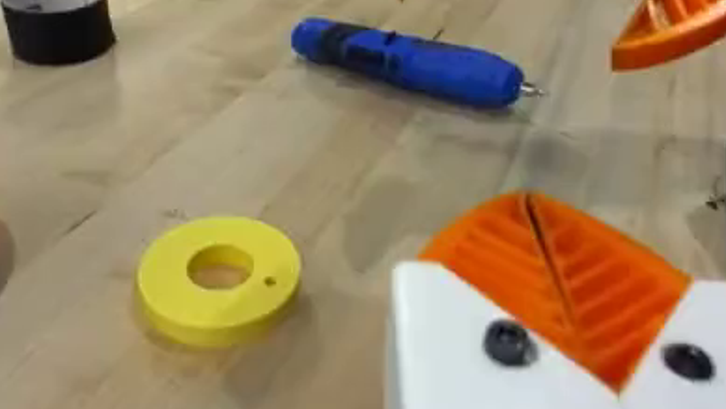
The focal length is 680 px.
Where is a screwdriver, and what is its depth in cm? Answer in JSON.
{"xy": [405, 62], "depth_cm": 56.6}
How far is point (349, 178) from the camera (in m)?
0.48
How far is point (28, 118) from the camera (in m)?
0.51
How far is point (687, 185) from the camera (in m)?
0.50
